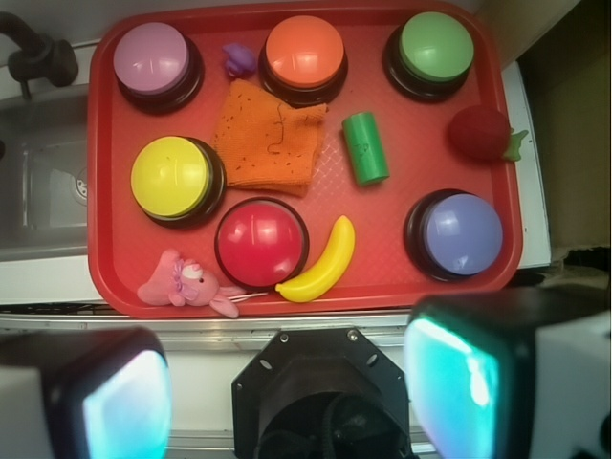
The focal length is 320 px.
Looking at the picture, what's the actual width of the green cylinder?
a. 0.015 metres b. 0.030 metres c. 0.058 metres
=> b. 0.030 metres
Estimate the actual length of the green cylinder.
a. 0.043 metres b. 0.064 metres c. 0.028 metres d. 0.019 metres
=> b. 0.064 metres
What's the camera depth reading for the green button located at column 435, row 47?
a. 0.464 metres b. 0.279 metres
=> b. 0.279 metres
What's the minimum gripper opening that fits around the orange knitted cloth?
a. 0.198 metres b. 0.101 metres c. 0.051 metres d. 0.026 metres
=> b. 0.101 metres
Let me check the distance from the pink-purple button located at column 152, row 56 to the red button located at column 260, row 242.
a. 0.077 metres b. 0.048 metres c. 0.200 metres d. 0.124 metres
=> c. 0.200 metres
How much jaw opening does the red button located at column 260, row 242 require?
a. 0.052 metres b. 0.083 metres
=> b. 0.083 metres
Planning a pinch grasp on the small purple toy located at column 238, row 58: how wide is it?
a. 0.133 metres b. 0.028 metres c. 0.060 metres d. 0.013 metres
=> b. 0.028 metres
